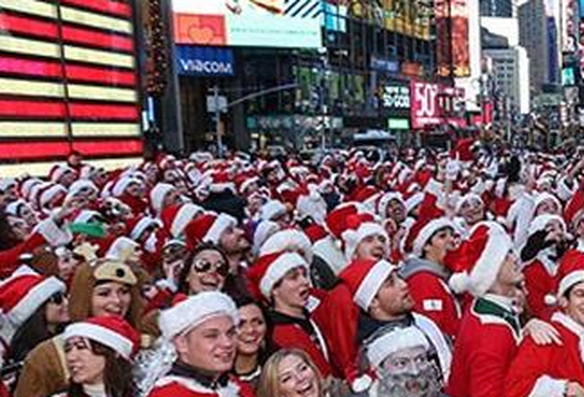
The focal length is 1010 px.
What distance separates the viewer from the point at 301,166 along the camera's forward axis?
85.4ft

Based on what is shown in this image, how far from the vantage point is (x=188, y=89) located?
73823mm

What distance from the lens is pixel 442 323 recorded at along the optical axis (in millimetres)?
7492

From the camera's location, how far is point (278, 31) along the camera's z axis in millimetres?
70204

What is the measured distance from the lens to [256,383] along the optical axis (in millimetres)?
5635

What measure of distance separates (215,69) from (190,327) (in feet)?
215

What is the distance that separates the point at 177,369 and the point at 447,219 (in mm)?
4775

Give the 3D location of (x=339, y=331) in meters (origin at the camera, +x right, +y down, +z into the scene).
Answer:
(0.34, 0.96, 7.24)

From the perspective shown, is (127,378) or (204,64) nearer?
(127,378)

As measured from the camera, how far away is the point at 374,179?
20318 mm

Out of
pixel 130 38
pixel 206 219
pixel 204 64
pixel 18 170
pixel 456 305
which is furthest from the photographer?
pixel 204 64

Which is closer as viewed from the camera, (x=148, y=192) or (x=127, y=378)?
(x=127, y=378)

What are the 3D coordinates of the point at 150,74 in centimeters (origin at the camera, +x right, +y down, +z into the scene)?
(-655, -576, 4961)

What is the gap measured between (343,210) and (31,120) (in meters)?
28.7

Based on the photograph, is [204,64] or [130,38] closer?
[130,38]

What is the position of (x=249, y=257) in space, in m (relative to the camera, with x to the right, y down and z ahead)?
(-0.44, 0.62, 10.72)

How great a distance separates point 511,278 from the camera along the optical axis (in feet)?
20.1

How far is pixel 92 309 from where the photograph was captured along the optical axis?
686 centimetres

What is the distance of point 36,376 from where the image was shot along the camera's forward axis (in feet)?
19.2

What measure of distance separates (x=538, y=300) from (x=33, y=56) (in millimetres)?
32822

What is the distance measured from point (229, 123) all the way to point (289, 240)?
68.9m

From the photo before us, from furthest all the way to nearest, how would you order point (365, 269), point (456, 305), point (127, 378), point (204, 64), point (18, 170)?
point (204, 64)
point (18, 170)
point (456, 305)
point (365, 269)
point (127, 378)

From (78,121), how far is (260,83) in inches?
1519
